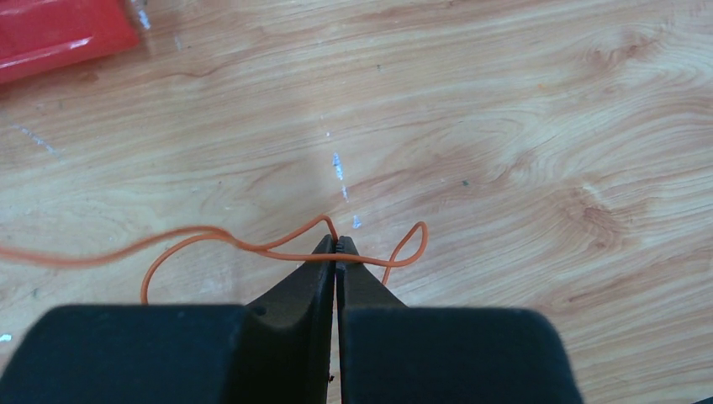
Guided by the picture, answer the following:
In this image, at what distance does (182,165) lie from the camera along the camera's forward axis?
19.5cm

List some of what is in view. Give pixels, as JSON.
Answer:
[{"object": "thin orange wire", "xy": [210, 236]}]

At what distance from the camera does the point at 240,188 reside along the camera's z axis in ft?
0.641

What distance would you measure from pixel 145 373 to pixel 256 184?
17.1 centimetres

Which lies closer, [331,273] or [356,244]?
[331,273]

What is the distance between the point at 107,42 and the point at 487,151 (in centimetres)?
20.0

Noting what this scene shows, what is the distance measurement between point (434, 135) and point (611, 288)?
133mm

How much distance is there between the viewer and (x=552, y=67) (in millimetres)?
211

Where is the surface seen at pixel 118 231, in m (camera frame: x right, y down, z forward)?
(-0.124, 0.016, 0.190)

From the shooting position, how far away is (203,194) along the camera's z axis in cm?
19.4

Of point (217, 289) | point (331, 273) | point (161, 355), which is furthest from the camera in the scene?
point (217, 289)

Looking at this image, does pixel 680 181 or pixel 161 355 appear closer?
pixel 161 355

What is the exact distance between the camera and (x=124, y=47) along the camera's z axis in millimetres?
173

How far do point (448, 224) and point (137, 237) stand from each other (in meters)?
0.168

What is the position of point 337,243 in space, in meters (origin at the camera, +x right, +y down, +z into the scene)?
(-0.006, 0.017, 0.137)

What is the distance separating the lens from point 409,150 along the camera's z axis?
202 millimetres

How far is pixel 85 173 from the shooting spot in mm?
191

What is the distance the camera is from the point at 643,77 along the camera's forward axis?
214 mm
